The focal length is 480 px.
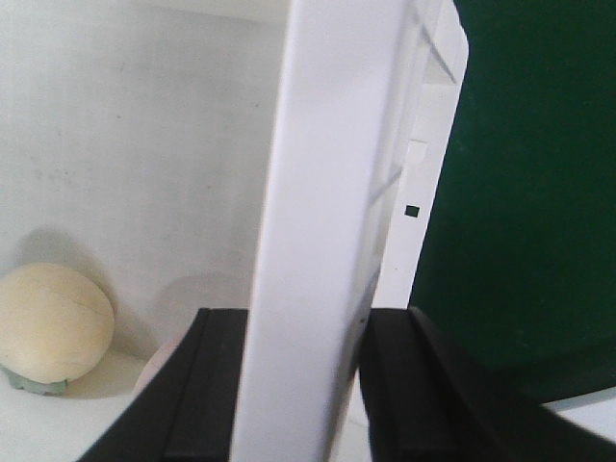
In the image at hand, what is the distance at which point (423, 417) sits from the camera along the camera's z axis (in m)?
0.078

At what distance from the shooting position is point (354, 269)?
6.9cm

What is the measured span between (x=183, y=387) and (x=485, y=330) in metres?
0.286

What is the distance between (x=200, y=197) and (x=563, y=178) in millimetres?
237

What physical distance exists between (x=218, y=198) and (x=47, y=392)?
0.167m

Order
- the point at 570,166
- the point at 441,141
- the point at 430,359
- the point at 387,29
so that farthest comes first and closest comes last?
1. the point at 570,166
2. the point at 441,141
3. the point at 430,359
4. the point at 387,29

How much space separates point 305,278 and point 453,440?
0.034 meters

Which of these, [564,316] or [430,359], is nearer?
[430,359]

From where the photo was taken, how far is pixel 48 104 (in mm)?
351

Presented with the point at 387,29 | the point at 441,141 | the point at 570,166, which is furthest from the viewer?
the point at 570,166

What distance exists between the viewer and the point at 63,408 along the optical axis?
1.018 ft

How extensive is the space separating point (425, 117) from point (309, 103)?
0.632 ft

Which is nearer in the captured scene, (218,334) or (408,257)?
(218,334)

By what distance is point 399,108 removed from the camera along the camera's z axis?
71mm

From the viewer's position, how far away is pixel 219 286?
1.136 ft

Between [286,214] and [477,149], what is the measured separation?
0.243 metres

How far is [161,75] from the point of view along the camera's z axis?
32.9cm

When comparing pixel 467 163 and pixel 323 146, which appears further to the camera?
pixel 467 163

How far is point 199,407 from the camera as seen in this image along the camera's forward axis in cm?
7.6

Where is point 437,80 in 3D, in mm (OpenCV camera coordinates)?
(58, -63, 225)

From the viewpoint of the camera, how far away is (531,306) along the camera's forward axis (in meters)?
0.325

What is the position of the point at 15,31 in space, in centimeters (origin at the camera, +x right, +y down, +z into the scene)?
(-21.2, -13.3, 34.7)

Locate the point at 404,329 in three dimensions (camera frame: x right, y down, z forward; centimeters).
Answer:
(1.9, 2.3, 10.1)
